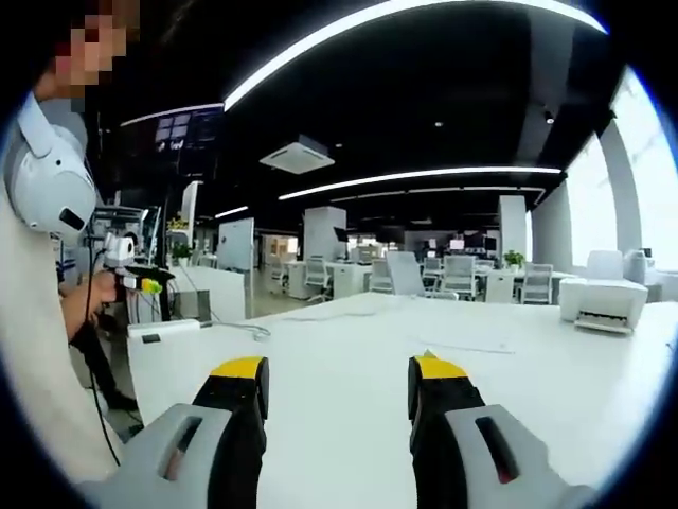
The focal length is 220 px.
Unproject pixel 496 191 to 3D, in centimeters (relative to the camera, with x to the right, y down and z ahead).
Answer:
(389.6, -164.1, 432.6)

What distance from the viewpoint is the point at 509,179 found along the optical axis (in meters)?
3.67

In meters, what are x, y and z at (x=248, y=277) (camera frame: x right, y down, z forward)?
(-1.017, 0.219, 2.387)

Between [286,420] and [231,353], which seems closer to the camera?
[286,420]

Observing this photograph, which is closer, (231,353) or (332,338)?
(231,353)

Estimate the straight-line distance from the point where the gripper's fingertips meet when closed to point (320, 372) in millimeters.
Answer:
291

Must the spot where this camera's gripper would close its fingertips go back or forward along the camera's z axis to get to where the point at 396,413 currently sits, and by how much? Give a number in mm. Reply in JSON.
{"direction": "forward", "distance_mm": 120}

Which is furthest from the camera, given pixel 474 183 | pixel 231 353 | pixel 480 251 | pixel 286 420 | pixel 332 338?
pixel 480 251

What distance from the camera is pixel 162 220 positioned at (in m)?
0.78

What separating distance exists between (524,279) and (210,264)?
19.903 feet

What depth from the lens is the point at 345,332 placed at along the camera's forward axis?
0.60 metres

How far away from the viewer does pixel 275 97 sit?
2.06 meters

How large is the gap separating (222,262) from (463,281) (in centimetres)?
329.9

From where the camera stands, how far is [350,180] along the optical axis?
14.554 feet

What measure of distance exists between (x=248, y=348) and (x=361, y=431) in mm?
328

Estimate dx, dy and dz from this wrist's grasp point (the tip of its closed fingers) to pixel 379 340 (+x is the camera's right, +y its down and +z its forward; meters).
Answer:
(0.095, 0.157, 0.411)

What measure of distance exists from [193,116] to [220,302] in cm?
166.8

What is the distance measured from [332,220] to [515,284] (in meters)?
4.02

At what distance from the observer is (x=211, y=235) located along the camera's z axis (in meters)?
4.89

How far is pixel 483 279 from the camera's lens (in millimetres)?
2783

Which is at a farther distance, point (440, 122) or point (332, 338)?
point (440, 122)

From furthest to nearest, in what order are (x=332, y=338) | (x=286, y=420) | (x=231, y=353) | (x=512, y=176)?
1. (x=512, y=176)
2. (x=332, y=338)
3. (x=231, y=353)
4. (x=286, y=420)

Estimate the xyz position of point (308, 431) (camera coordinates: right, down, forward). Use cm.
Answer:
(-3.6, 21.1, 21.1)

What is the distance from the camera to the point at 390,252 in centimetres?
154.3

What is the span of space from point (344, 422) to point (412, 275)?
153.5 centimetres

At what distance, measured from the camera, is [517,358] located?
0.33 meters

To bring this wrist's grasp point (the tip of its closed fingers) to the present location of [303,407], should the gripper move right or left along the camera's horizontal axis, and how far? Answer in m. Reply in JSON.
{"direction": "left", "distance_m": 0.060}
